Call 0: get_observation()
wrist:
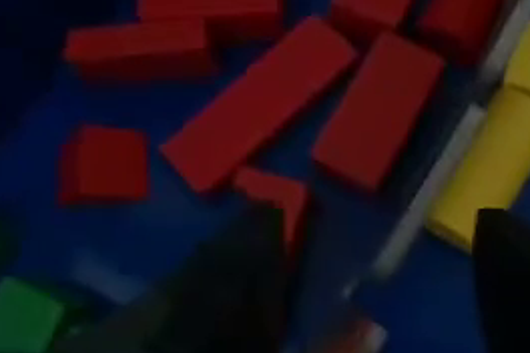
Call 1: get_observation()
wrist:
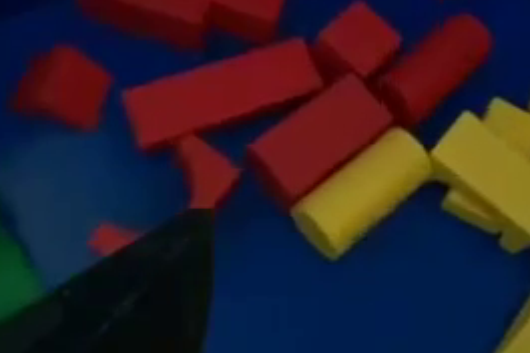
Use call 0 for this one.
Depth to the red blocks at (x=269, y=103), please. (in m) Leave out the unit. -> 0.273
